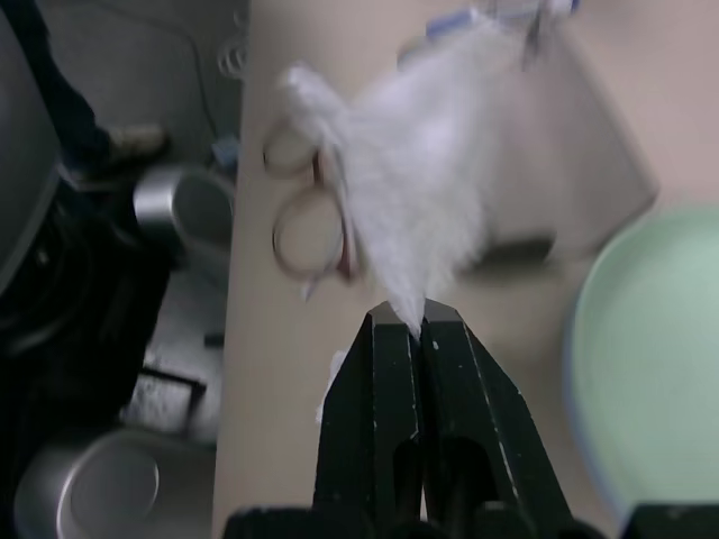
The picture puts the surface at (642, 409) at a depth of 0.207 meters.
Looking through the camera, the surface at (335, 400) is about 0.066 meters away.
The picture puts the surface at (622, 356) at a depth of 0.219 meters.
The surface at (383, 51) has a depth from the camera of 0.313 meters.
